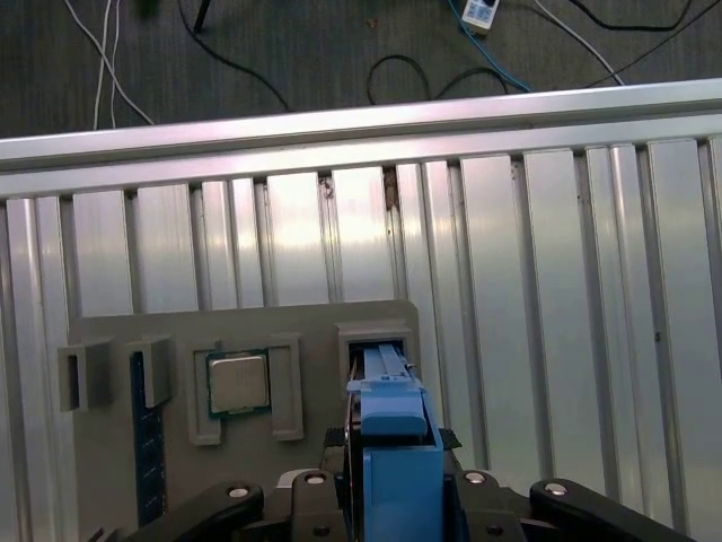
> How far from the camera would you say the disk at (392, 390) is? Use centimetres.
14.1 centimetres
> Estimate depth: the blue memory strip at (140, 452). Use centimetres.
23.8 centimetres
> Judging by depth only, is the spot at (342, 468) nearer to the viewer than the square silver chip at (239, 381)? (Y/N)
Y
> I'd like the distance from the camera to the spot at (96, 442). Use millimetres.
261 millimetres
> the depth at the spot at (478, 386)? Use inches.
10.9 inches
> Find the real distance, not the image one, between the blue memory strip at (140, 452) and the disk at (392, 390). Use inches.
6.7 inches
